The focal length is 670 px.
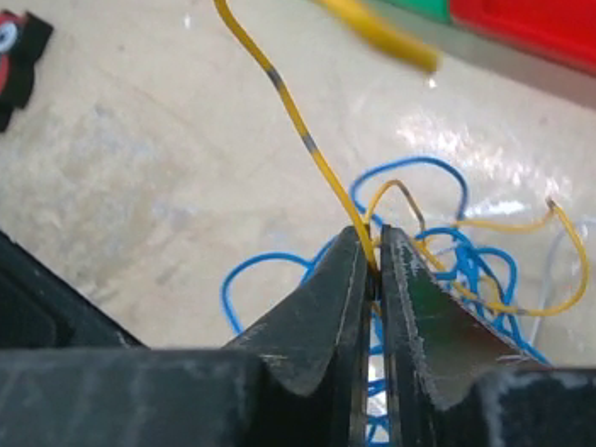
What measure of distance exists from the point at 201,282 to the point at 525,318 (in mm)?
141

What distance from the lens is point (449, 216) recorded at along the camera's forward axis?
251 mm

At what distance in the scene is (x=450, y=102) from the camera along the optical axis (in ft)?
0.855

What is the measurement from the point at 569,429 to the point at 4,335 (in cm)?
34.7

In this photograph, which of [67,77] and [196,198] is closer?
[196,198]

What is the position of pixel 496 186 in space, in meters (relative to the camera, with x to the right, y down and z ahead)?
(0.074, -0.014, 0.244)

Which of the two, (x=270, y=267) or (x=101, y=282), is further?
(x=101, y=282)

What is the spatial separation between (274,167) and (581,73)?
13.5 centimetres

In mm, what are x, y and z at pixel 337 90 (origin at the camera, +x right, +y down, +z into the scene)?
(17, -58, 290)

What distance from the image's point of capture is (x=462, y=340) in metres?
0.083

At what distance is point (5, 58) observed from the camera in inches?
15.11

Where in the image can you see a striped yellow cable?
[264, 60]

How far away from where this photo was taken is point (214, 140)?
0.318 metres

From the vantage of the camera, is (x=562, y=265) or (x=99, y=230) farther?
(x=99, y=230)

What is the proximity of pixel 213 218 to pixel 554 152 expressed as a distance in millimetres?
151

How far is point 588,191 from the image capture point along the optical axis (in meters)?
0.226

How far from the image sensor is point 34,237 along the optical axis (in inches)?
14.28

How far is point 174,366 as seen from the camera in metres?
0.035
